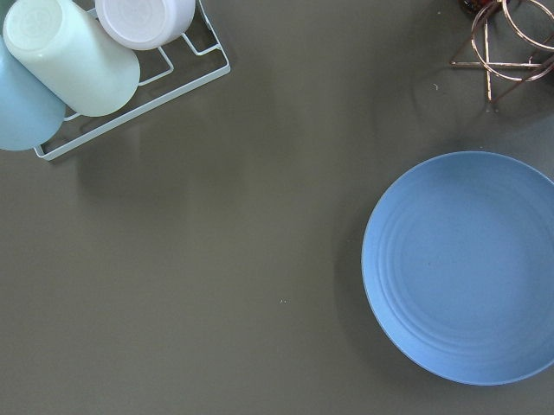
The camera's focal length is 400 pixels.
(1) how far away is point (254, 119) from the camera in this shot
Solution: 17.4 inches
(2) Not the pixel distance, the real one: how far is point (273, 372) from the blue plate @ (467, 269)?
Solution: 8.9 inches
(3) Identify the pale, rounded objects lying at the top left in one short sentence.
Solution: They are pastel-coloured cups resting on a white wire rack.
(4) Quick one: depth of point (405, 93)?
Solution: 17.3 inches
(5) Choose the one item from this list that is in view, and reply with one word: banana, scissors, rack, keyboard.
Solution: Rack
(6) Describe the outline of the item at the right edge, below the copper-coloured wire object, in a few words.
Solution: Round, cut off by the edge
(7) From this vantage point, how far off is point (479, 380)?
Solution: 15.2 inches
